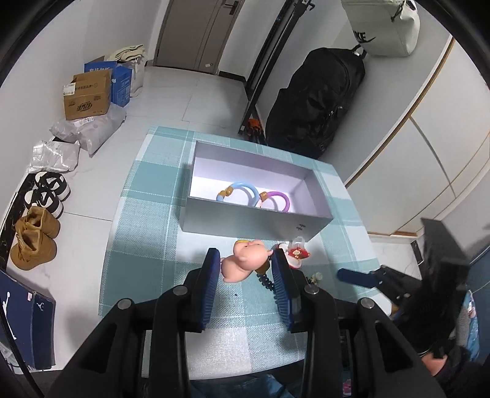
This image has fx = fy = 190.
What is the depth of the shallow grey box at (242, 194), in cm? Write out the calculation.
Actual span ~ 19.8 cm
Endpoints: (189, 186), (329, 209)
Span in the image = sqrt((329 - 189)**2 + (209 - 186)**2) = 142 px
Depth = focal length * actual span / span in the image = 190 * 19.8 / 142 = 26.5 cm
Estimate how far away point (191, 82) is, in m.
1.589
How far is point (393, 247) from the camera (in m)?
1.124
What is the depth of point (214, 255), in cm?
11.0
